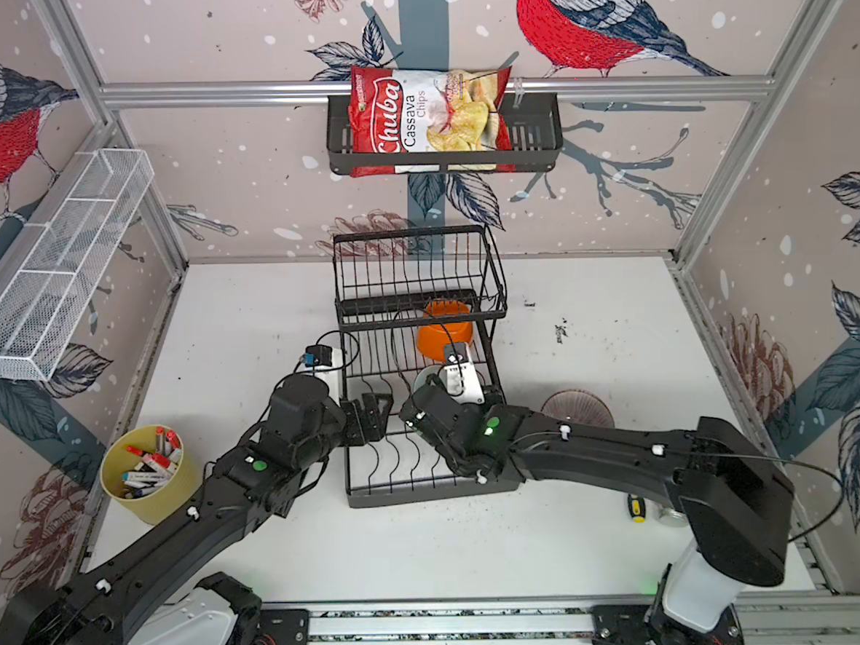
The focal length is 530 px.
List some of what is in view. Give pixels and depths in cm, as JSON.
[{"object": "white wire mesh shelf", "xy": [99, 199], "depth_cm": 89.7}]
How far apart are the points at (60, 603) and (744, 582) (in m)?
0.584
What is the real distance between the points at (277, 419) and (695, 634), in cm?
55.8
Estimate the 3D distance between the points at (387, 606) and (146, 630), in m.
0.359
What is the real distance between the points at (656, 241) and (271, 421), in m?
1.013
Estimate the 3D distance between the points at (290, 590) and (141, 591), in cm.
40.3
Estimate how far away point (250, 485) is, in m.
0.582
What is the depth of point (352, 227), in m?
1.220
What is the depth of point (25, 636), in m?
0.409
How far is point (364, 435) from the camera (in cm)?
72.5
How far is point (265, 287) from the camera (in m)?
1.186
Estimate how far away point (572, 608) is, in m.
0.782
